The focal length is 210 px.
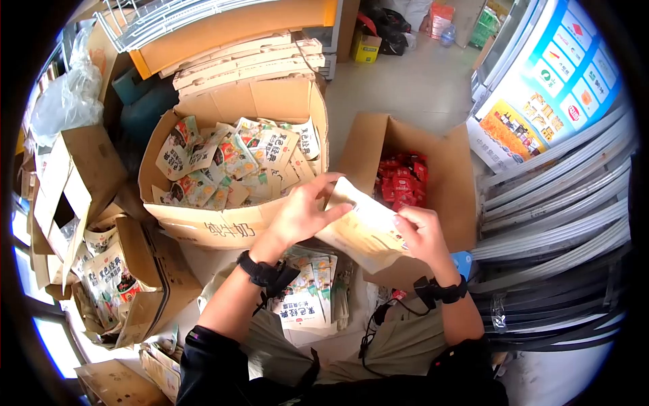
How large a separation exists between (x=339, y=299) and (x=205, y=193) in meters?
0.65

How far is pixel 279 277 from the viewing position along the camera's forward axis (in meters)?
0.31

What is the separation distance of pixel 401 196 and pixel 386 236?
1.591 ft

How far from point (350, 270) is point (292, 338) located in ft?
1.25

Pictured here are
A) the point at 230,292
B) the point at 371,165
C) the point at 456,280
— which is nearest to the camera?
the point at 230,292

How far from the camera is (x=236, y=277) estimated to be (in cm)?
26.6

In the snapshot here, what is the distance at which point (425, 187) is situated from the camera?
2.896 feet

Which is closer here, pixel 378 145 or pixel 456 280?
pixel 456 280

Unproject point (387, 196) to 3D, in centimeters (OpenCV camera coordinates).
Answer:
(23.4, -2.1, 79.9)

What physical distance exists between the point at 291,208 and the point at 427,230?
0.694 feet

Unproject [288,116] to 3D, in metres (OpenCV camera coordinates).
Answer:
(-0.173, -0.367, 0.835)

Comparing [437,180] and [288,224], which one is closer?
[288,224]

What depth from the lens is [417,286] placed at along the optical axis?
13.61 inches

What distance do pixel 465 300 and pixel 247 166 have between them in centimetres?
76.7

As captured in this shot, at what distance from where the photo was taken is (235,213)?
1.492 ft

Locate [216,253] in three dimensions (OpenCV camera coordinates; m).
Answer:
(-0.511, 0.235, 0.825)

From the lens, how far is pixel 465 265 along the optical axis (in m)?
0.74

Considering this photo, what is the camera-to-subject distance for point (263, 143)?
2.510ft

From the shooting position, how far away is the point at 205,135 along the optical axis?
0.80 m

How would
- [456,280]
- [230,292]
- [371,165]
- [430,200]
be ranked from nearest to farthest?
1. [230,292]
2. [456,280]
3. [371,165]
4. [430,200]

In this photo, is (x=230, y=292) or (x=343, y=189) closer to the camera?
(x=230, y=292)

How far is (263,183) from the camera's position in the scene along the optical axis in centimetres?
71.1

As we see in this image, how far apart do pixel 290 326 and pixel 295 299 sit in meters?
0.12
